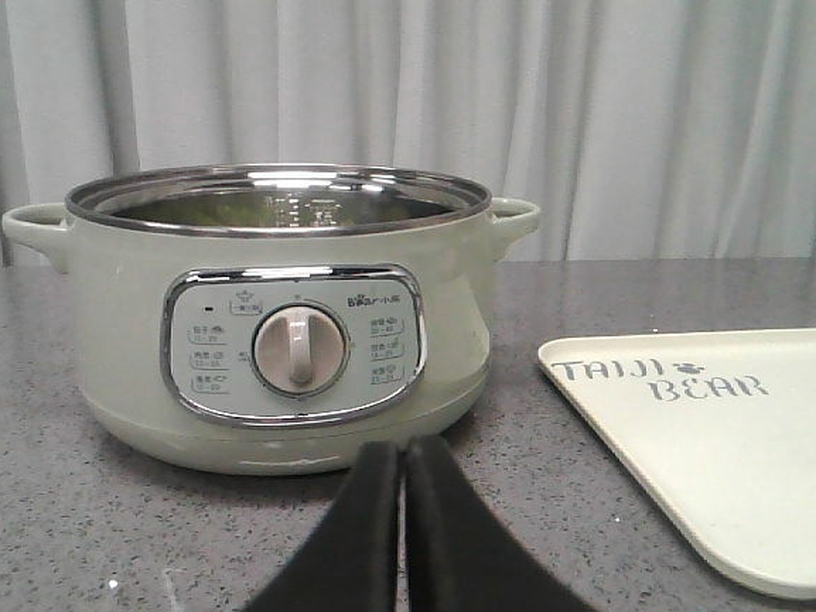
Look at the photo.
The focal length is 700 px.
the tray at (738, 427) offset left or right: Right by 20.5 centimeters.
fingertips → the steel pot at (279, 317): 18.9 centimeters.
